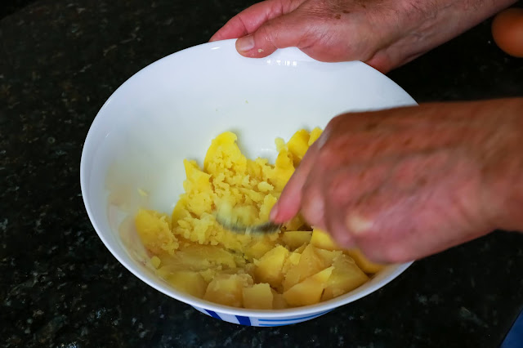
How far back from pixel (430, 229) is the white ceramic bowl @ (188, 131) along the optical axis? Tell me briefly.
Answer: Something like 7.0 inches.
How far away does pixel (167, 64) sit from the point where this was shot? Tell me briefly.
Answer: Close to 20.3 inches.
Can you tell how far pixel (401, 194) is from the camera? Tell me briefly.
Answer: That's 14.7 inches.
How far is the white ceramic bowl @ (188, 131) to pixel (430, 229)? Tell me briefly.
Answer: They're about 9.2 inches apart.
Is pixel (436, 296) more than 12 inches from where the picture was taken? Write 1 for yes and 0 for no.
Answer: 1
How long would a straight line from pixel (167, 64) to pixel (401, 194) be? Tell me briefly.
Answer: It's about 8.5 inches.
